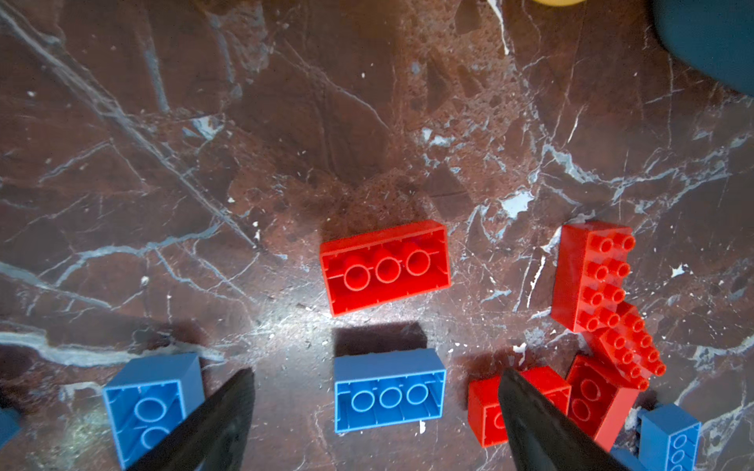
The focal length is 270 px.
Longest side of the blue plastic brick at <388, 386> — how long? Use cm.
About 6.5 cm.
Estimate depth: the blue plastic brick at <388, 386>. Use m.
About 0.151 m.
